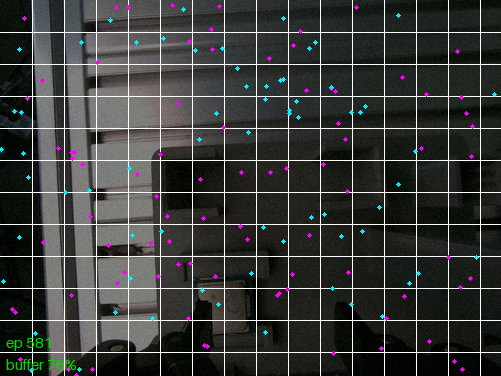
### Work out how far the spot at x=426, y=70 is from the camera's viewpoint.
It's roughly 220mm from the lens.

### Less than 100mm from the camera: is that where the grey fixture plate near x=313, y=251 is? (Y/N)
N

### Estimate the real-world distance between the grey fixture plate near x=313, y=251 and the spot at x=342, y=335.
Estimated: 81mm.

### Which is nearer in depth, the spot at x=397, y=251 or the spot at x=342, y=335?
That's the spot at x=342, y=335.

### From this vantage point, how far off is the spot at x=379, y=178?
I'd say 172mm.

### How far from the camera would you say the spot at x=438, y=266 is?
Maybe 128mm.

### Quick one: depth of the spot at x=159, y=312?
Roughly 206mm.

